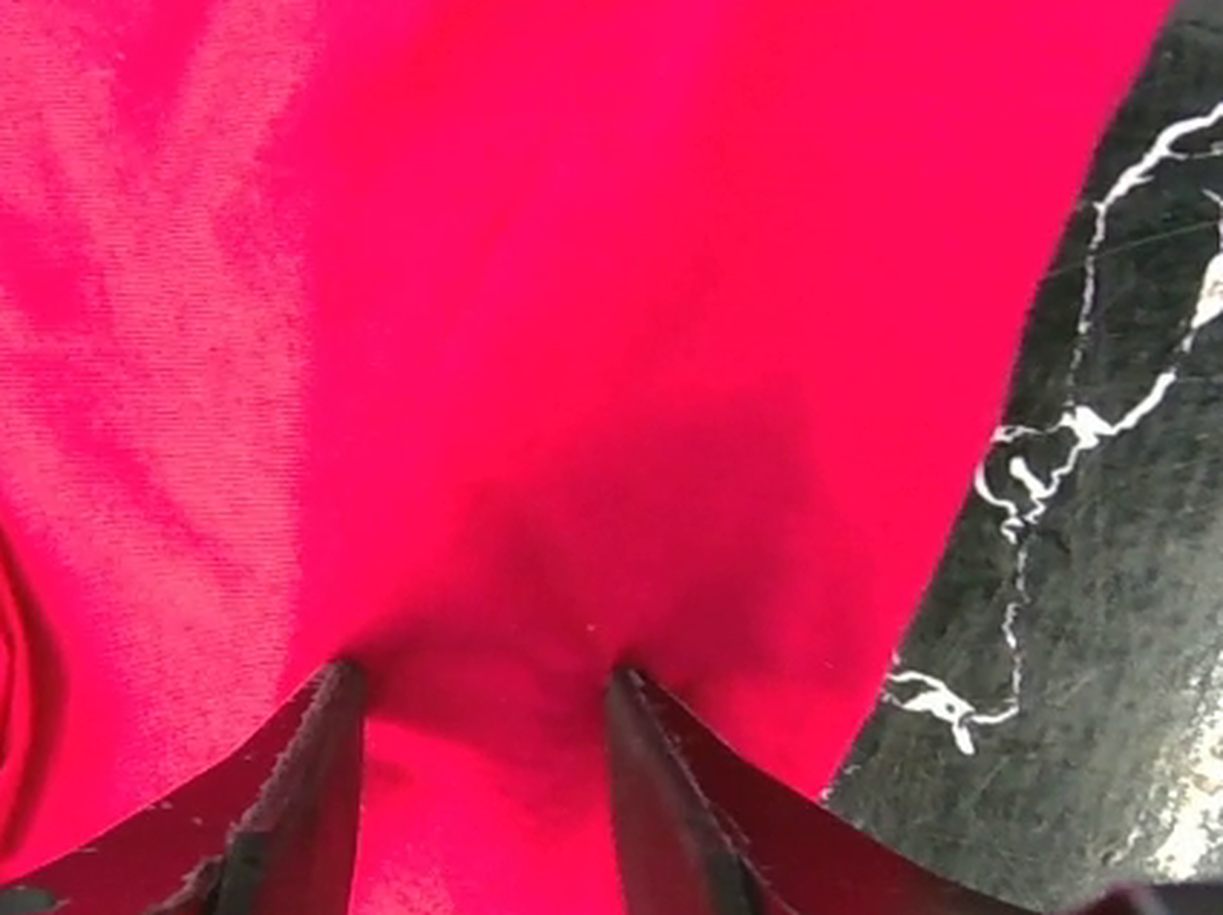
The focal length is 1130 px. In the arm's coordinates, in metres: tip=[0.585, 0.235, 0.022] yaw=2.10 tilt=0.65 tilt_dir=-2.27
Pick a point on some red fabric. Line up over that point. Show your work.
Red fabric: at (148, 274)
Where the gripper would land: (484, 687)
Offset right in the image ≈ -0.045 m
Offset up in the image ≈ 0.053 m
Image right, in the arm's axes = (cos(yaw), sin(yaw)) = (cos(2.10), sin(2.10)) = (-0.505, 0.863)
Image up, in the arm's axes = (-sin(yaw), cos(yaw)) = (-0.863, -0.505)
Move = offset right · image right + offset up · image up = -0.045 · (-0.505, 0.863) + 0.053 · (-0.863, -0.505) = (-0.023, -0.066) m
Target = tip + move = (0.585, 0.235) + (-0.023, -0.066) = (0.562, 0.169) m
Distance to move = √((-0.023)² + (-0.066)²) = 0.070 m
Lined up before moving (within 0.02 m)? 0.070 ≥ 0.02, so no
